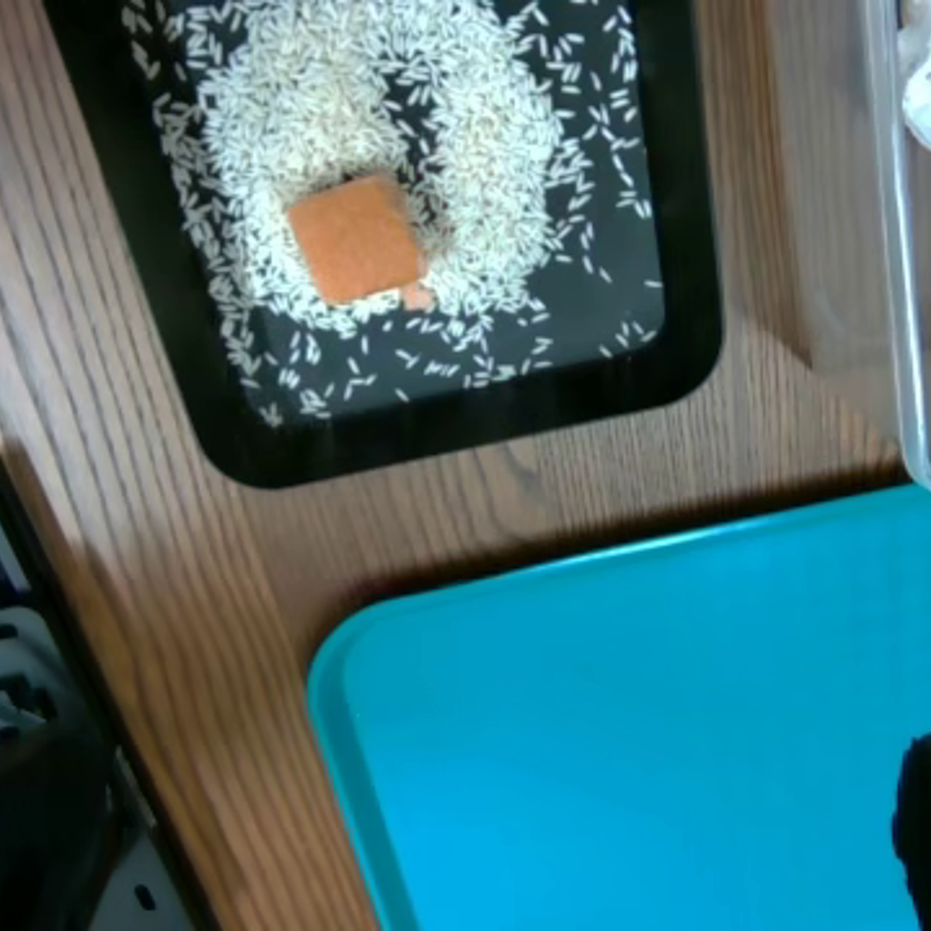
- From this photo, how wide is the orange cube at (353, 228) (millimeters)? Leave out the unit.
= 36
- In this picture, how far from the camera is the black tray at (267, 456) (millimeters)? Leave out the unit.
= 322
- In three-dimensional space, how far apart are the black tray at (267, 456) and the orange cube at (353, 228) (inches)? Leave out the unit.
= 3.8
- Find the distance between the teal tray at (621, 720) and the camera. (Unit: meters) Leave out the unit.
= 0.395
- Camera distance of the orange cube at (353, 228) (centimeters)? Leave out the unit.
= 28.0
